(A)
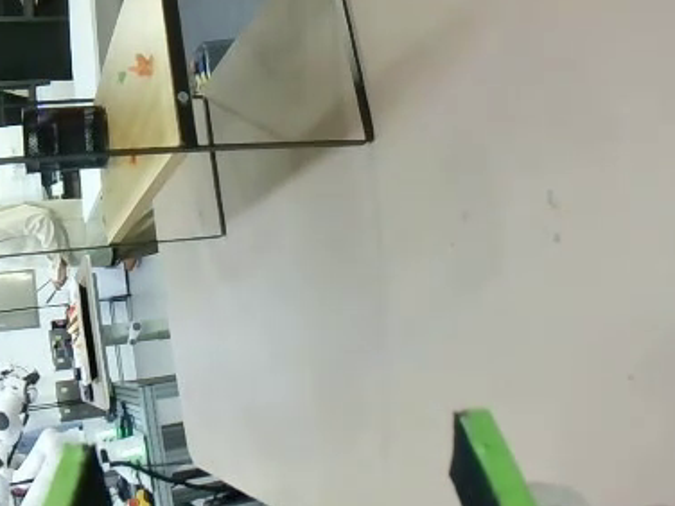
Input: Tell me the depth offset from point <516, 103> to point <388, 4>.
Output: approximately 10.1cm
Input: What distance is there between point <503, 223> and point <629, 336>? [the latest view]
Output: approximately 11.3cm
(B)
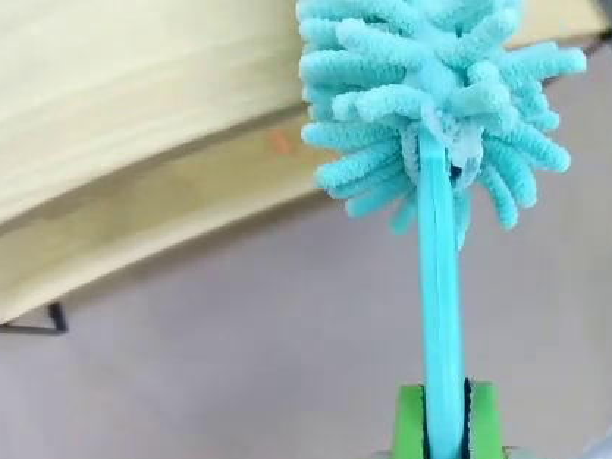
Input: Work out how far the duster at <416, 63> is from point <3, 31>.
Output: approximately 17.9cm
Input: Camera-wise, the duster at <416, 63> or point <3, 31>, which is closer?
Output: the duster at <416, 63>
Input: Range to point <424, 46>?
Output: approximately 13.4cm
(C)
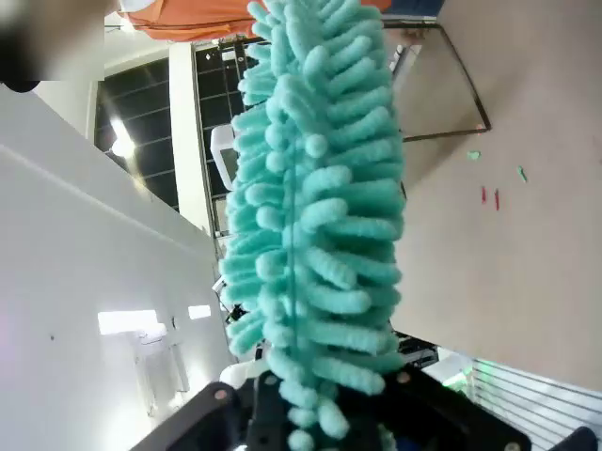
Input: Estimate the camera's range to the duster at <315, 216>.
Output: approximately 10.0cm
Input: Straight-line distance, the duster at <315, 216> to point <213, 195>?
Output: approximately 601.2cm
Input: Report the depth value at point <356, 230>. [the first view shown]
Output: approximately 55.7cm
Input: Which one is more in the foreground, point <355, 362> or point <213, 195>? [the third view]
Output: point <355, 362>
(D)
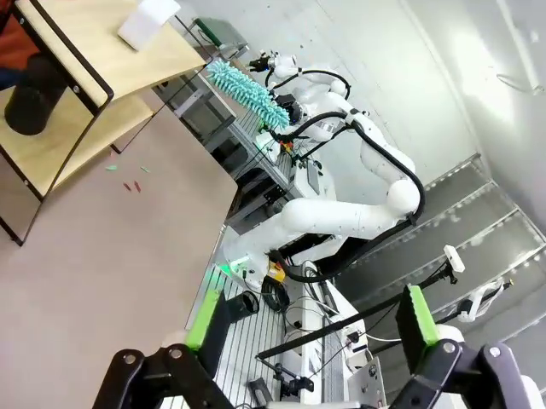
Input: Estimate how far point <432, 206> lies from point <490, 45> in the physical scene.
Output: approximately 226.0cm
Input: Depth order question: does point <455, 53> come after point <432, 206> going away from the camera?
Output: no
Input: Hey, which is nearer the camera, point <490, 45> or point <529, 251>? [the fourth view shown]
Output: point <490, 45>
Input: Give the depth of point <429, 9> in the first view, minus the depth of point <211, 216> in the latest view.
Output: -52.9cm
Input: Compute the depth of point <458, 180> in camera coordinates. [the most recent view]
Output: approximately 352.6cm
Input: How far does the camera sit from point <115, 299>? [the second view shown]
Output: approximately 51.0cm
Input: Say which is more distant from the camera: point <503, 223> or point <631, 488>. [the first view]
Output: point <503, 223>
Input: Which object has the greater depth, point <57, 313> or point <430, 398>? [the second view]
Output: point <57, 313>
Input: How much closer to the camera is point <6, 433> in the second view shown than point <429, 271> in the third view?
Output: 29.2cm
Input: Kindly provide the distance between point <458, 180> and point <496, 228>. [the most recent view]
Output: approximately 103.4cm
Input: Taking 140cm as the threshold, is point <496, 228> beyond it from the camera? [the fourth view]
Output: yes
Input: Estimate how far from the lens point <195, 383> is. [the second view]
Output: approximately 50.5cm
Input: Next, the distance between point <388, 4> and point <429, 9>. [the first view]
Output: approximately 5.4cm
